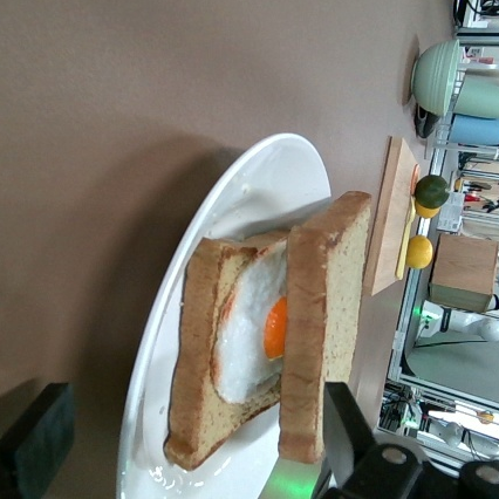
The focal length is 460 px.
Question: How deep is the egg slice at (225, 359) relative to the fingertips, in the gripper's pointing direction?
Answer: Roughly 5.5cm.

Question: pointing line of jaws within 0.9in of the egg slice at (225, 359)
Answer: Yep.

